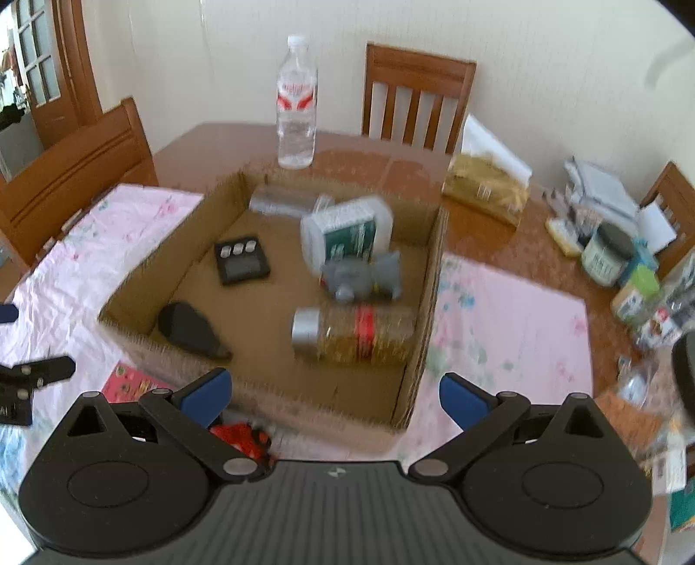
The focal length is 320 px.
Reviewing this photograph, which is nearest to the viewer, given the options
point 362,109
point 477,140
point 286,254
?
point 286,254

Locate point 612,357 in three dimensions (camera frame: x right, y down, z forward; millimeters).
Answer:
(342, 73, 290)

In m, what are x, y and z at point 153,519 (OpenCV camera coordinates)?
(-0.030, 0.036, 0.037)

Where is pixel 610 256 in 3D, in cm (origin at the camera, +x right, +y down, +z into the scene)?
(37.1, -5.8, 32.3)

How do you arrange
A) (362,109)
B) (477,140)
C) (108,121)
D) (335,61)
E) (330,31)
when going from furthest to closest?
(362,109)
(335,61)
(330,31)
(108,121)
(477,140)

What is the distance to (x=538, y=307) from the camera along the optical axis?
0.33 metres

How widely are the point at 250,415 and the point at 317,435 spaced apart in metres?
0.06

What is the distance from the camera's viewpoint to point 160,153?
1.826 feet

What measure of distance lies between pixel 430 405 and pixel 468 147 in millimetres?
379

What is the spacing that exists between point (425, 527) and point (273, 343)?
250 mm

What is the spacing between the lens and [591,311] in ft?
1.09

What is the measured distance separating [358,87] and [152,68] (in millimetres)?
1072

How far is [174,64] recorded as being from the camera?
1093 millimetres

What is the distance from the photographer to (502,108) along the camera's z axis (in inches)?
36.33

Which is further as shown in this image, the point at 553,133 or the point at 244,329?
the point at 553,133

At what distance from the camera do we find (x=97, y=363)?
10.43 inches

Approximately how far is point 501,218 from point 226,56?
51.54 inches

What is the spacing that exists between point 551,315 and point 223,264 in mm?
377

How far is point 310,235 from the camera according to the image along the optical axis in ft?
0.99

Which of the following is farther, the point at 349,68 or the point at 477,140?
the point at 349,68

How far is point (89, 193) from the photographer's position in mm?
483

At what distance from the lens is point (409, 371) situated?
229 millimetres

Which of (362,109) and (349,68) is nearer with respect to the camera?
(349,68)
